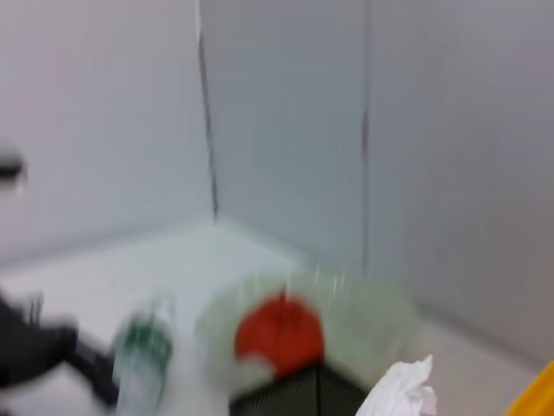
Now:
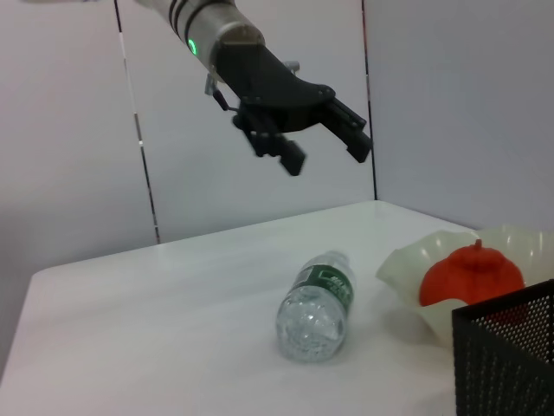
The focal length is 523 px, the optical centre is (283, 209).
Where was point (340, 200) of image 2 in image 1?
[179, 225]
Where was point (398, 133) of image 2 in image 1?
[232, 164]
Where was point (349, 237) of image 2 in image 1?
[182, 269]
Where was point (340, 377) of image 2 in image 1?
out of view
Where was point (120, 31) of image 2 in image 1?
out of view
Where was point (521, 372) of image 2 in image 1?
out of view
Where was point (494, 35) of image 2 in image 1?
[308, 90]
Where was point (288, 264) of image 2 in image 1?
[117, 305]
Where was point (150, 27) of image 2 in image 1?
out of view
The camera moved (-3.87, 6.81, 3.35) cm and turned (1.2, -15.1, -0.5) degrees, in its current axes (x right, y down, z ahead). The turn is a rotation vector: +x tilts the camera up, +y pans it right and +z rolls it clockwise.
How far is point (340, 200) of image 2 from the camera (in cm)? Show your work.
Match in image 1: (179, 225)
Lens distortion: small
Corrected for the turn = (179, 225) rotated by (-1.2, 15.1, 0.5) degrees = (318, 235)
Disparity in y = 235 - 200 = 35 px
Pixels from centre = 235 - 209 = 26 px
Depth = (focal length · move down - pixels from centre · move ahead) / disparity = (523 · 6.81 - 26 · 3.35) / 35 = (3561.63 - 87.1) / 35 = 3474.53 / 35 = 99.3 cm
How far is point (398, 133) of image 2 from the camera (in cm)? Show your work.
Match in image 1: (232, 164)
Lens distortion: small
Corrected for the turn = (232, 164) rotated by (-1.2, 15.1, 0.5) degrees = (371, 175)
Disparity in y = 175 - 133 = 42 px
Pixels from centre = 175 - 209 = -34 px
Depth = (focal length · move down - pixels from centre · move ahead) / disparity = (523 · 6.81 - (-34) · 3.35) / 42 = (3561.63 - (-113.9)) / 42 = 3675.53 / 42 = 87.5 cm
